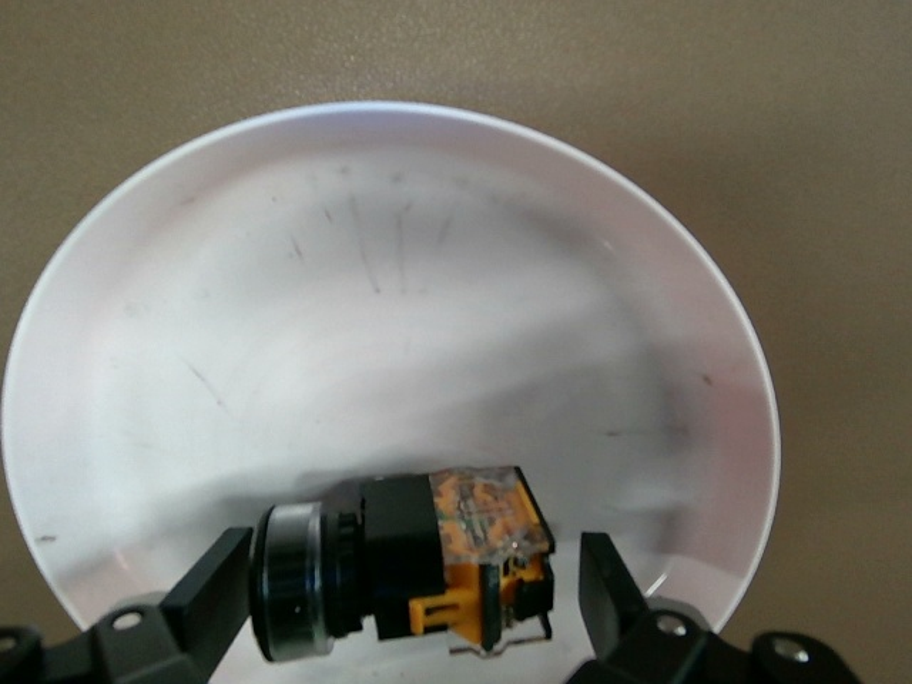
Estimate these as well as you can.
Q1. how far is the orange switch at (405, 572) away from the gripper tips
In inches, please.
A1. 1.8 inches

